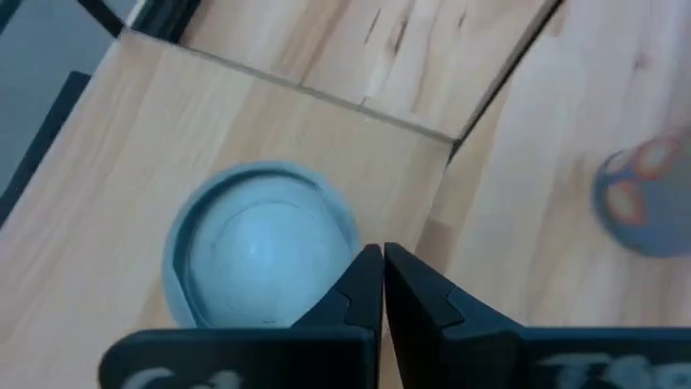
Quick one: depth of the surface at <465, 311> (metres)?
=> 0.06
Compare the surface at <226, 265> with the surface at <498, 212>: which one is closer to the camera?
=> surface at <226, 265>
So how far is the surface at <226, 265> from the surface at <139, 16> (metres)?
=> 0.21
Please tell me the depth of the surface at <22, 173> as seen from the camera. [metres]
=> 0.53
